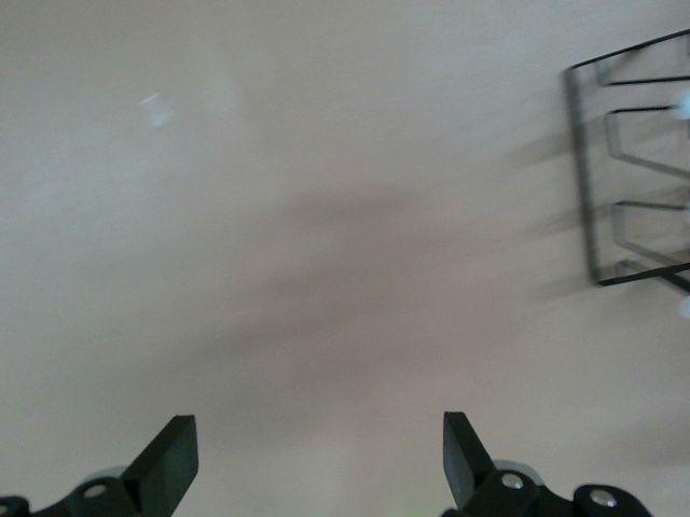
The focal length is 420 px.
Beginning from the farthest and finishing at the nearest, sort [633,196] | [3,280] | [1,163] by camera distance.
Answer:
[3,280] → [1,163] → [633,196]

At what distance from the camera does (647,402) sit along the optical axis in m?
0.490

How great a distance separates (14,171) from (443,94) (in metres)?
0.486

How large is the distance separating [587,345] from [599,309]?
0.045 meters

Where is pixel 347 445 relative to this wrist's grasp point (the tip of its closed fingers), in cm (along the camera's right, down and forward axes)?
(0.9, 18.1, 39.1)

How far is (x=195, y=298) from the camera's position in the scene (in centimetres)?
50.6

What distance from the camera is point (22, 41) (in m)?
0.429

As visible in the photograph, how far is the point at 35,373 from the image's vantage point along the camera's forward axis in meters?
0.569

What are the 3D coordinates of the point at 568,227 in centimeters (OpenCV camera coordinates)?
(23.1, -3.7, 43.5)

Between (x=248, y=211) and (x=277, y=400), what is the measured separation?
249mm

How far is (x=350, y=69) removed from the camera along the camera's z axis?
1.336ft

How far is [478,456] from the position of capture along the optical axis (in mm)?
117

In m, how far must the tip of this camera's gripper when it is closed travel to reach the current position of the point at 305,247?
0.319

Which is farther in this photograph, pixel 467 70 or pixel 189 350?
pixel 189 350

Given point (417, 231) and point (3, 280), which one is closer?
point (417, 231)

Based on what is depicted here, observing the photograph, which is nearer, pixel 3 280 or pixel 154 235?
pixel 154 235

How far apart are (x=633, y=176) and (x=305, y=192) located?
33.2 cm

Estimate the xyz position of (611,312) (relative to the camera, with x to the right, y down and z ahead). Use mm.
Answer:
(292, 55, 460)

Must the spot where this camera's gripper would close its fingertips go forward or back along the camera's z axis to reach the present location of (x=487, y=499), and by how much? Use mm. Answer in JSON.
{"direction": "back", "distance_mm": 67}

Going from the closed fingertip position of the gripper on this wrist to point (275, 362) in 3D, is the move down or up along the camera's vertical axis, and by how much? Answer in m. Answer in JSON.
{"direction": "down", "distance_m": 0.062}

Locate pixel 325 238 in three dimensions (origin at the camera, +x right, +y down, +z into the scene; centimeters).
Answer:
(-2.6, -2.7, 46.5)

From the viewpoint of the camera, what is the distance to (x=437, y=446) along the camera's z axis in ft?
1.774

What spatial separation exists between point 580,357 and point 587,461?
154 mm

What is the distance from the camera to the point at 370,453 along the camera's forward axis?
55.6 centimetres

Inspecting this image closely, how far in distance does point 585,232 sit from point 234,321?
409mm

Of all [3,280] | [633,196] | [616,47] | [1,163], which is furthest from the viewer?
[3,280]

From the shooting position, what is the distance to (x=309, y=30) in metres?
0.400
